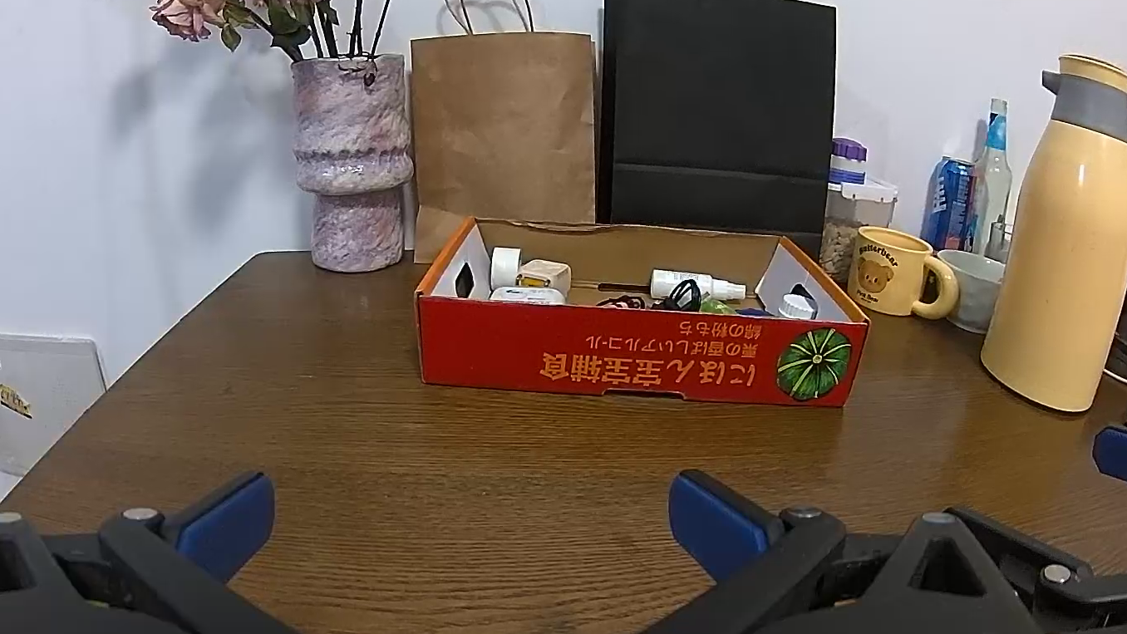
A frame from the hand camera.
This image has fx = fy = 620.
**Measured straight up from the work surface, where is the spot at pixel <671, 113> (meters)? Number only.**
0.183

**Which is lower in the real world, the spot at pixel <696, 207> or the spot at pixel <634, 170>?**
spot at pixel <696, 207>

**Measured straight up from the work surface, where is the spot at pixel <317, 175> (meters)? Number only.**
0.114

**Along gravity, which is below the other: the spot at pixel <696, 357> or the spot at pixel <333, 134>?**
spot at pixel <696, 357>

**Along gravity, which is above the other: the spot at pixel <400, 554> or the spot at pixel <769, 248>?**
spot at pixel <769, 248>

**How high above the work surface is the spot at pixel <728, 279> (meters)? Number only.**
0.019

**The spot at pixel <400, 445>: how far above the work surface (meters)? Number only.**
0.000

